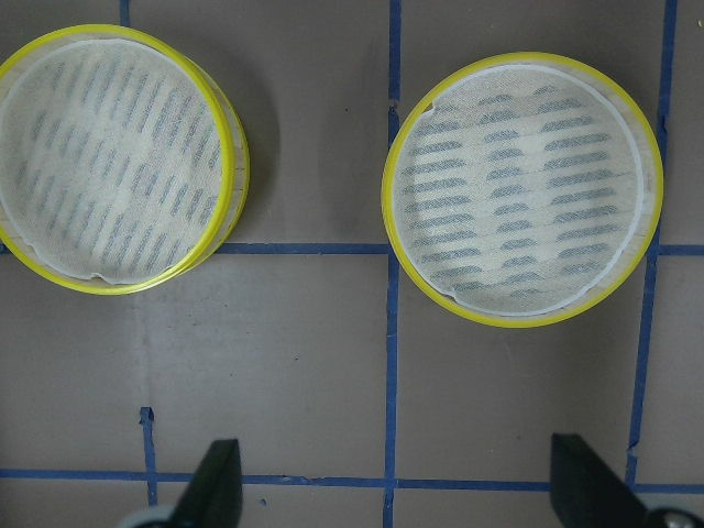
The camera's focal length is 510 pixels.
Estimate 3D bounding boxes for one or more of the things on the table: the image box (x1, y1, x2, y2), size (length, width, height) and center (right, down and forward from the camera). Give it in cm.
- round yellow-rimmed container: [382, 52, 663, 328]; [21.6, 21.5, 5.8]; [13.9, -5.9, 43.6] cm

